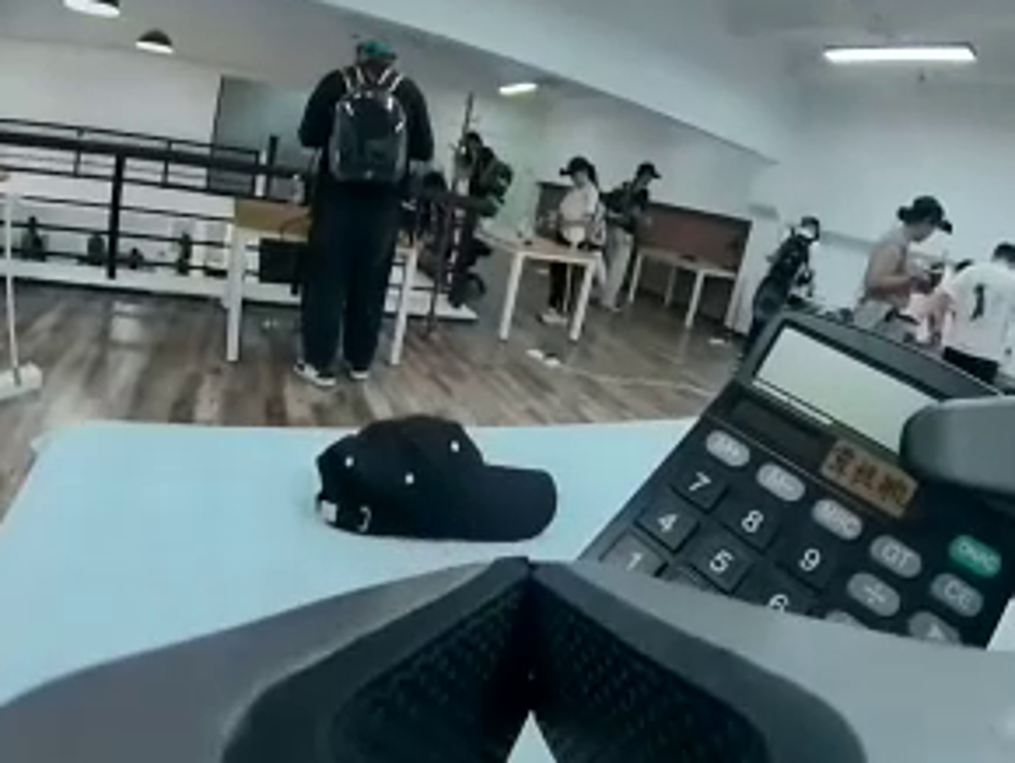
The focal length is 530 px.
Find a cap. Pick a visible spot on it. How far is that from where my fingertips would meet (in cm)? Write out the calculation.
Where the fingertips would meet: at (566, 549), depth ~ 11.0 cm
Cap: at (432, 477), depth ~ 53.7 cm
Forward = object depth - fingertip depth = 53.7 - 11.0 = 42.7 cm
Right of the fingertips ~ -11.2 cm
Down from the fingertips ~ 12.7 cm
Distance = sqrt(forward**2 + right**2 + down**2) = sqrt(42.7**2 + (-11.2)**2 + 12.7**2) = 45.9 cm
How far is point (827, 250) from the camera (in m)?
4.918
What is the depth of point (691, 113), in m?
4.776
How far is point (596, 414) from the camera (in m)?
2.915
